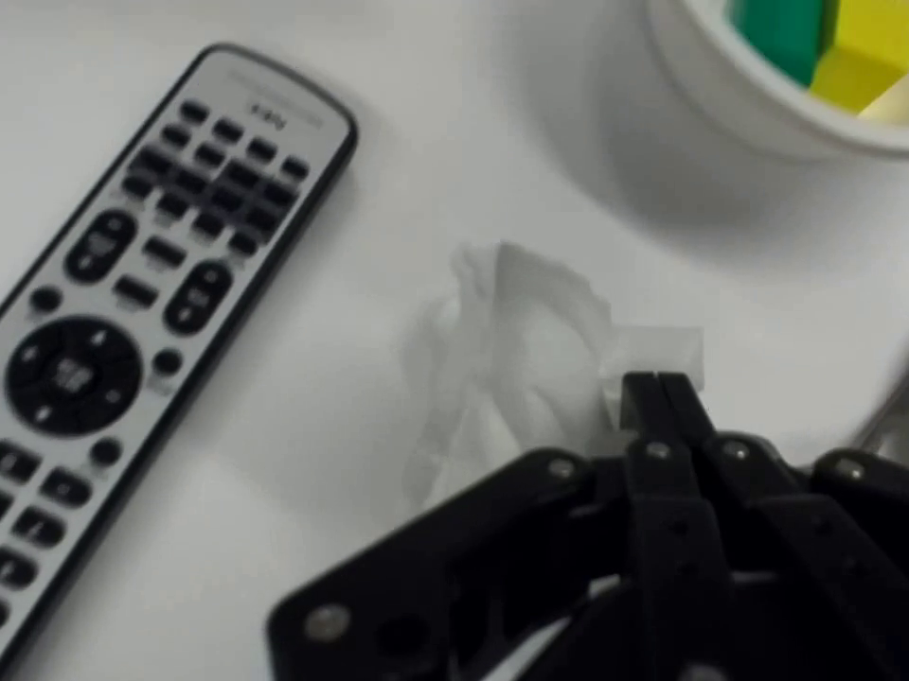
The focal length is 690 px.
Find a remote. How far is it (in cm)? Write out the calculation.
Pixel: (53, 408)
Edge pixels: (0, 305), (175, 421)
Span in pixels = √((175 - 0)² + (421 - 305)²) = 210 px
Real span ≈ 5.1 cm
Distance = focal length · real span / span in pixels = 690 · 5.1 / 210 = 16.8 cm
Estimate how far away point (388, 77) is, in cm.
23.4
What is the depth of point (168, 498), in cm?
19.0
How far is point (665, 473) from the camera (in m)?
0.120
